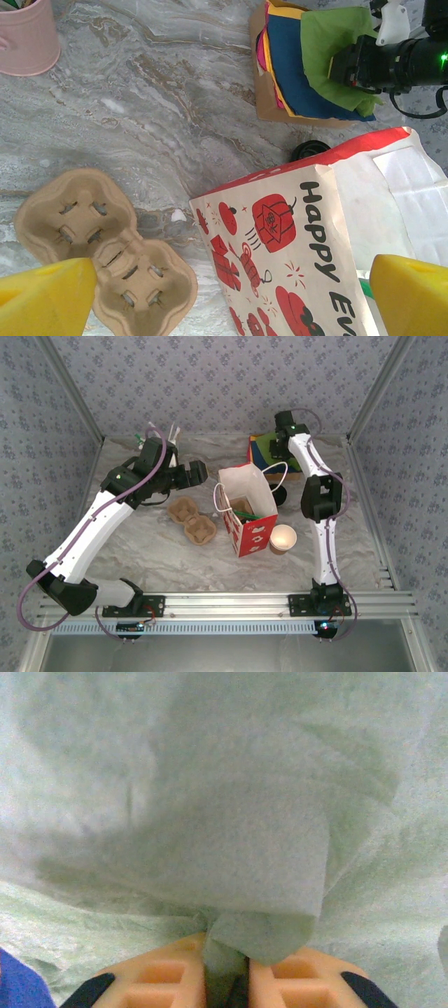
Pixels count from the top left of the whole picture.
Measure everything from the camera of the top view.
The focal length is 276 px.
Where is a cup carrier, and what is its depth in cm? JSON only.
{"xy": [105, 259], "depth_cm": 29.5}
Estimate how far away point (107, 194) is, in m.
0.315
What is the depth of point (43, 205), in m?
0.289
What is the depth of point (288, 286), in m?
0.226
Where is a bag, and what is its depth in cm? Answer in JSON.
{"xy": [308, 237], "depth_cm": 19.2}
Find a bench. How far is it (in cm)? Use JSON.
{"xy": [175, 105], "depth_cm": 42.3}
